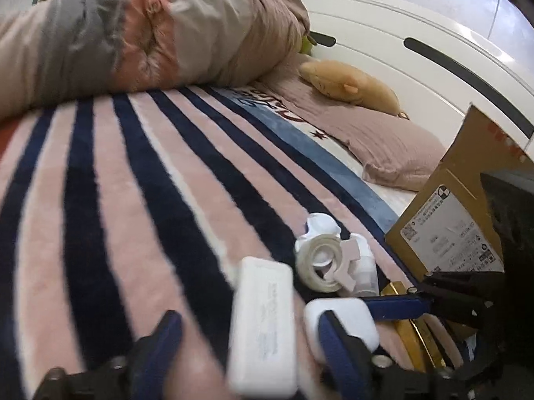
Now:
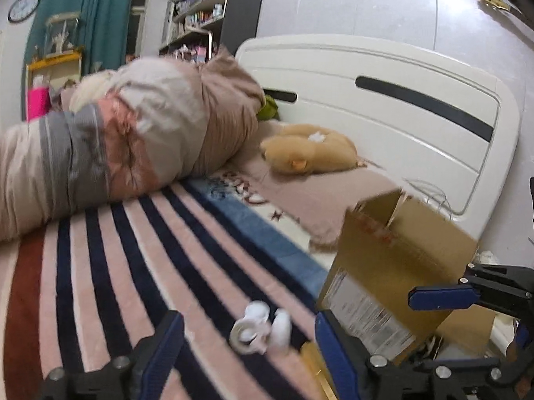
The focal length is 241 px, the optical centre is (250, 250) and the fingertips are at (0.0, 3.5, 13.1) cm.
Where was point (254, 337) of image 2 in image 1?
[330, 263]
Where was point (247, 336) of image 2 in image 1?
[322, 260]
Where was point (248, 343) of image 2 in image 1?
[322, 272]
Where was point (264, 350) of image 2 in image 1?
[354, 284]
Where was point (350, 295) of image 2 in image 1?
[446, 226]
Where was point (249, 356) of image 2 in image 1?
[321, 293]
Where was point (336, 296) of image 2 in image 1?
[424, 225]
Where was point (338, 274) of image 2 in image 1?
[435, 194]
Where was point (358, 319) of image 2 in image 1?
[453, 257]
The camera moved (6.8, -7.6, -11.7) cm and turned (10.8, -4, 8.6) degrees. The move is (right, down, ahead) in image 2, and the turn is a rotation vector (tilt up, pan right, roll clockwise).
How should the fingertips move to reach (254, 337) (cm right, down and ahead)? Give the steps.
In image 1: (330, 263)
Lens distortion: small
With the camera's turn undone = (330, 263) rotated by (-10.8, 4, -8.6) degrees = (356, 296)
Parallax in x = 356 - 254 = 102 px
Pixels from centre = 356 - 250 = 106 px
Depth = (focal length * move right - pixels from centre * move ahead) / parallax = (241 * 6.8 - 106 * (-11.7)) / 102 = (1638.8 - (-1240.2)) / 102 = 2879 / 102 = 28.2 cm
Right of the camera: about 0.5 cm
Down from the camera: about 10.6 cm
Offset = (right, down, depth) - fingertips = (0.5, 10.6, 28.2) - (0.0, 3.5, 13.1) = (0.5, 7.1, 15.1) cm
Between the fingers? no
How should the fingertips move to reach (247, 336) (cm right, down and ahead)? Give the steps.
In image 1: (322, 260)
Lens distortion: small
With the camera's turn undone = (322, 260) rotated by (-10.8, 4, -8.6) degrees = (347, 294)
Parallax in x = 347 - 247 = 100 px
Pixels from centre = 347 - 250 = 97 px
Depth = (focal length * move right - pixels from centre * move ahead) / parallax = (241 * 6.8 - 97 * (-11.7)) / 100 = (1638.8 - (-1134.9)) / 100 = 2773.7 / 100 = 27.7 cm
Right of the camera: about -0.4 cm
Down from the camera: about 10.3 cm
Offset = (right, down, depth) - fingertips = (-0.4, 10.3, 27.7) - (0.0, 3.5, 13.1) = (-0.4, 6.8, 14.6) cm
Between the fingers? no
